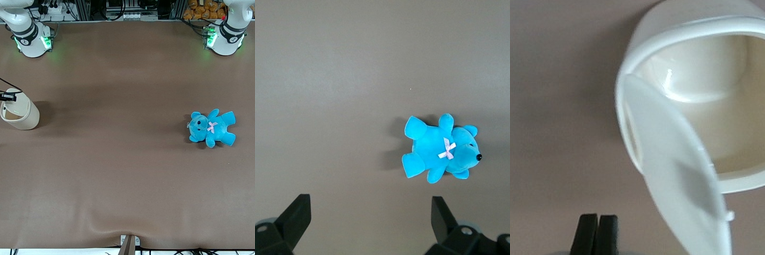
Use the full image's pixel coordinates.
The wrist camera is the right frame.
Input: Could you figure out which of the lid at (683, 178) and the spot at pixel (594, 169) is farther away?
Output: spot at pixel (594, 169)
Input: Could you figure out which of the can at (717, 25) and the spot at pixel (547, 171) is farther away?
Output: spot at pixel (547, 171)
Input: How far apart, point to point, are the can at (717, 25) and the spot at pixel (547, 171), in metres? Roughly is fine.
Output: 0.31
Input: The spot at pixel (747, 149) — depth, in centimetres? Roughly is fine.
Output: 31
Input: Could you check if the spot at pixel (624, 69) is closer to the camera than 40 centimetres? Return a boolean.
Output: True
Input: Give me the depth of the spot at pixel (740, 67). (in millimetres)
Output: 366
